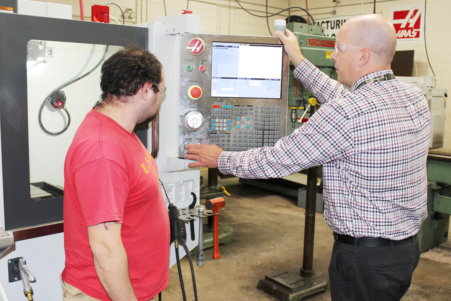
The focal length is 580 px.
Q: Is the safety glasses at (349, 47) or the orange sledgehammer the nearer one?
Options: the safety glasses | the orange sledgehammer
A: the safety glasses
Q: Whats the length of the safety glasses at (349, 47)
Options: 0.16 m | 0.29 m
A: 0.16 m
